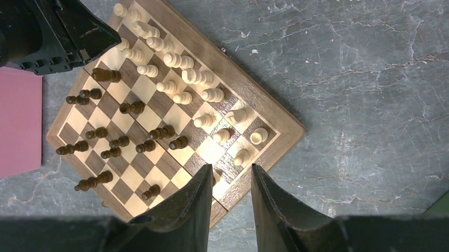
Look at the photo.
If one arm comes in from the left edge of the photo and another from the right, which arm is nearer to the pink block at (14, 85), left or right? left
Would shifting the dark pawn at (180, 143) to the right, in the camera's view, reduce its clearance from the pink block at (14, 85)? no
